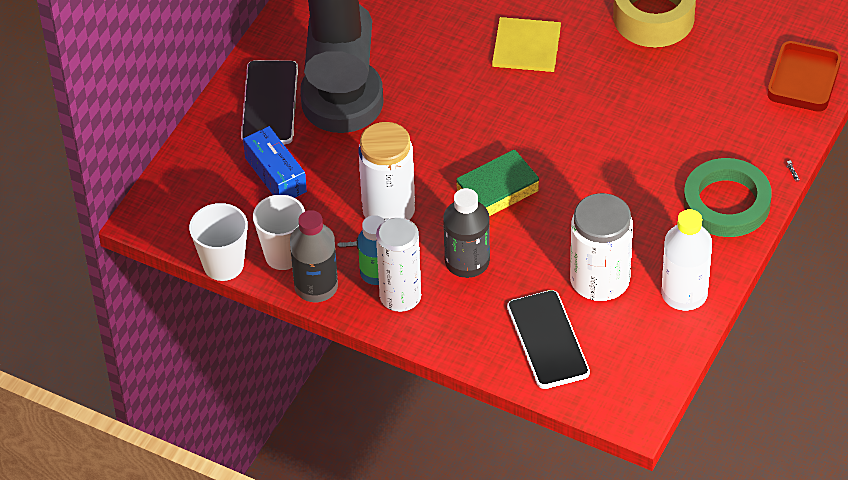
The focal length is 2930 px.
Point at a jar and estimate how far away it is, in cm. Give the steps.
Position in the image: (386, 171)
Opposite edges: (360, 172), (413, 170)
Size in pixels = √((413 - 360)² + (172 - 170)²) = 53 px
Actual size ≈ 6.8 cm
Distance = focal length × actual size / size in pixels = 2930 × 6.8 / 53 = 375.9 cm
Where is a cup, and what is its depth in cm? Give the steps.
Position in the image: (220, 240)
Opposite edges: (210, 205), (237, 275)
Size in pixels = √((237 - 210)² + (275 - 205)²) = 75 px
Actual size ≈ 9.6 cm
Distance = focal length × actual size / size in pixels = 2930 × 9.6 / 75 = 375.0 cm
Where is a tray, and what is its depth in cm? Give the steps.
Position in the image: (804, 76)
Opposite edges: (774, 69), (834, 83)
Size in pixels = √((834 - 774)² + (83 - 69)²) = 62 px
Actual size ≈ 8.3 cm
Distance = focal length × actual size / size in pixels = 2930 × 8.3 / 62 = 392.2 cm
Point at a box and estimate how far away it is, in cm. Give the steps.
Position in the image: (274, 163)
Opposite edges: (252, 135), (298, 195)
Size in pixels = √((298 - 252)² + (195 - 135)²) = 76 px
Actual size ≈ 10.2 cm
Distance = focal length × actual size / size in pixels = 2930 × 10.2 / 76 = 393.2 cm
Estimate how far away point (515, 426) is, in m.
4.717
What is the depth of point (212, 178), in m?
3.868
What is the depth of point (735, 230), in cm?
377.6
